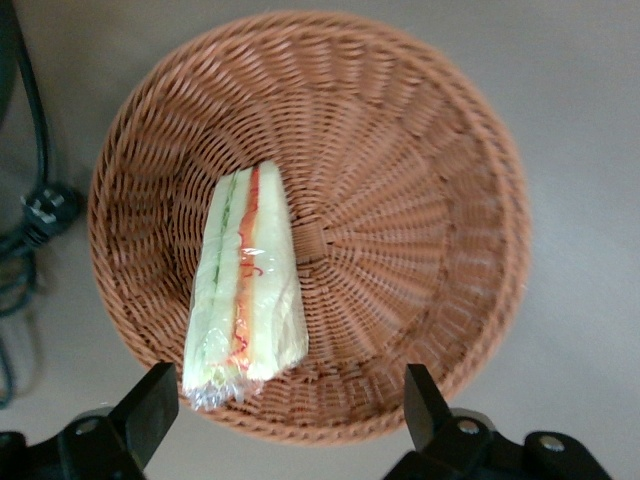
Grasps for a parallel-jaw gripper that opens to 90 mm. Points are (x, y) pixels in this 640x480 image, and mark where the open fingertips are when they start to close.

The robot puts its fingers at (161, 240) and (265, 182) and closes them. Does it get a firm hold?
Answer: No

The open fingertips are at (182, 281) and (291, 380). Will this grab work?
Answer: No

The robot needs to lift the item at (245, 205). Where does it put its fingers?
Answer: [[175, 358], [303, 303]]

